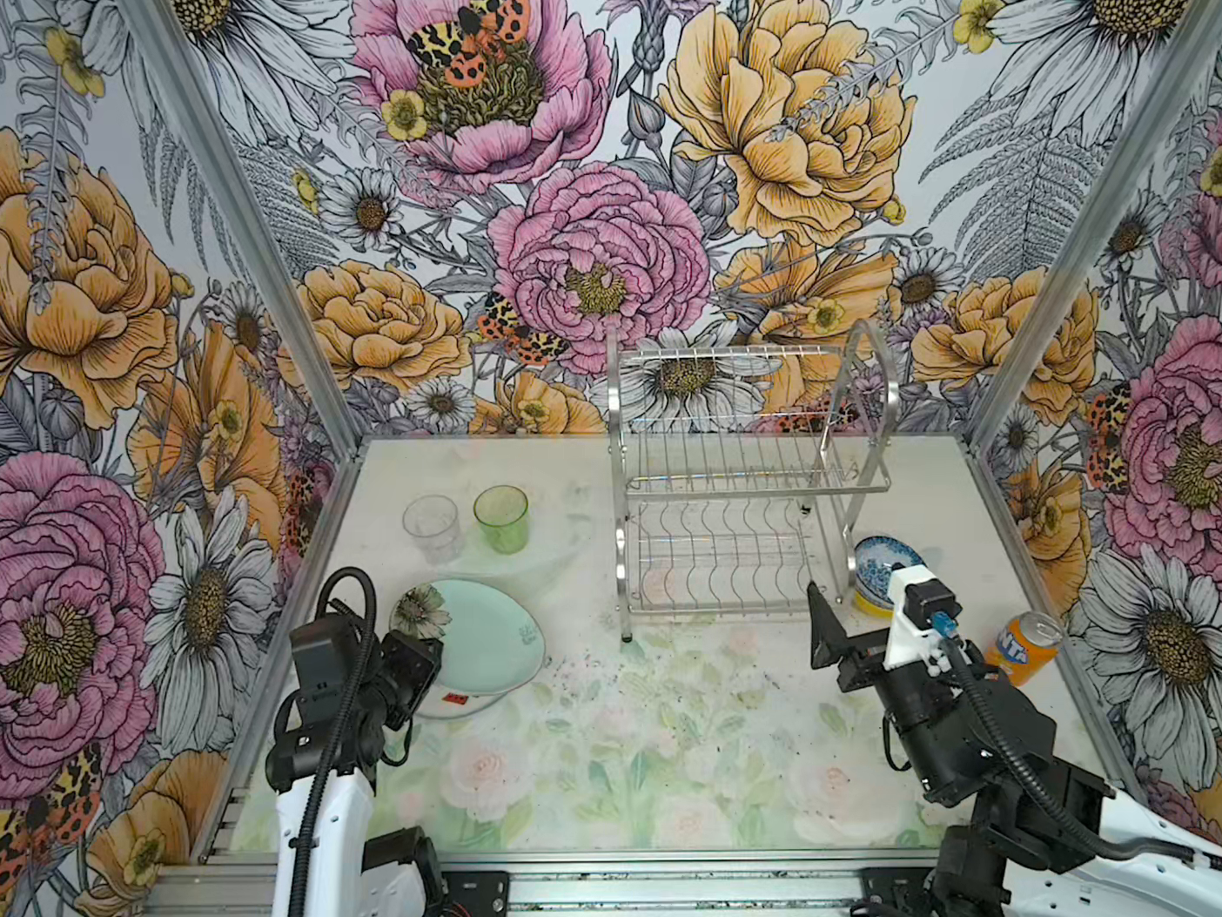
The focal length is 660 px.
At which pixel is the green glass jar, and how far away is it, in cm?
(497, 512), 103.6 cm
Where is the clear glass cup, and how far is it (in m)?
(438, 532), 1.001 m
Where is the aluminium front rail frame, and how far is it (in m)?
(183, 913), 0.780 m
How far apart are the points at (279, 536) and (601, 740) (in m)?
0.609
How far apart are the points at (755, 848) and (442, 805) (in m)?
0.392
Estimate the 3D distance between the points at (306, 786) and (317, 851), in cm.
4.8
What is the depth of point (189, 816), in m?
0.834
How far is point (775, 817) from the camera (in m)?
0.820
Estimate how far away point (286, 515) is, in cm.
107.4
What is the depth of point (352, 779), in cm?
53.4
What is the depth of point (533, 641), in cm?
88.5
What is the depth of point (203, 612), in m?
0.862
